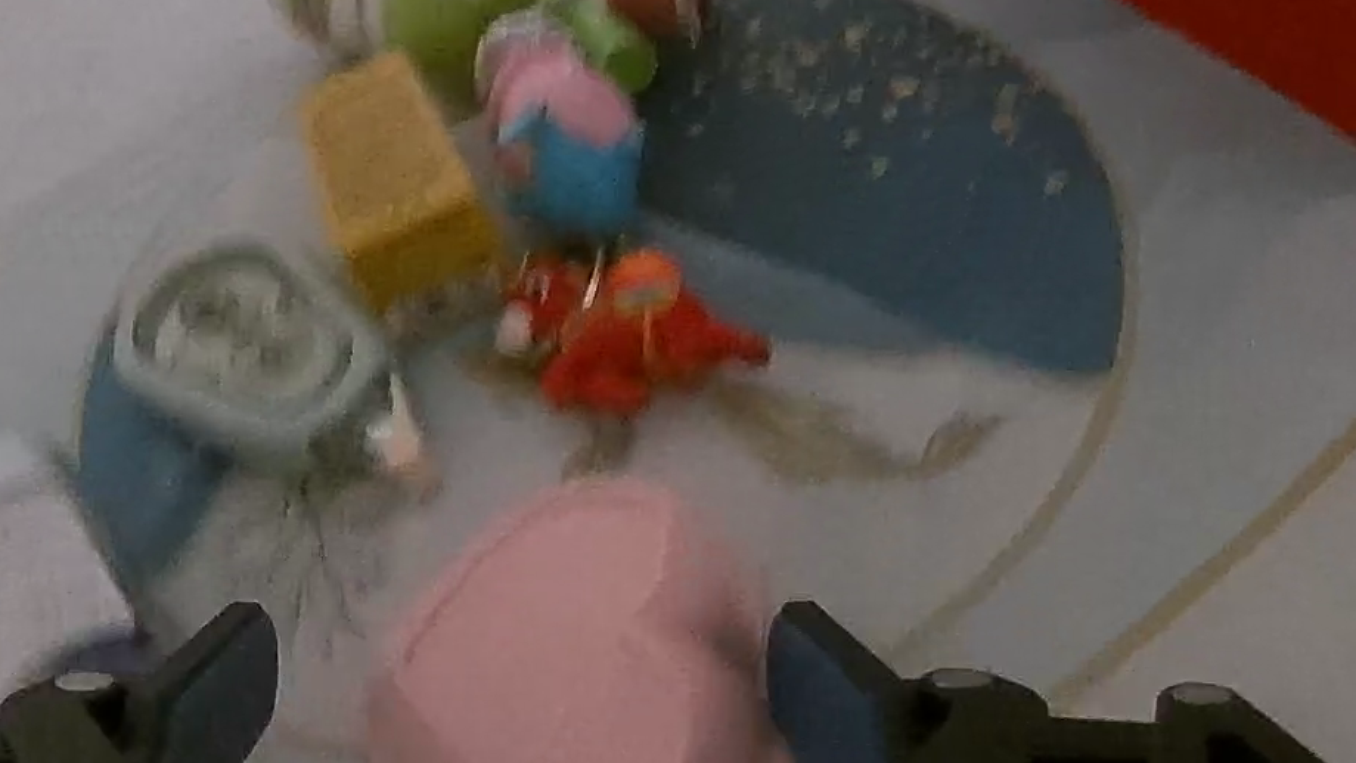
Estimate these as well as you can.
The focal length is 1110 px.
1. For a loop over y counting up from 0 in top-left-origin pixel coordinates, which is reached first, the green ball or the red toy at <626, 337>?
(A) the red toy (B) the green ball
B
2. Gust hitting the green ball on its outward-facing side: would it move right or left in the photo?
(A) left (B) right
B
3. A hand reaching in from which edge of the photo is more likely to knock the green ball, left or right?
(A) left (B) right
A
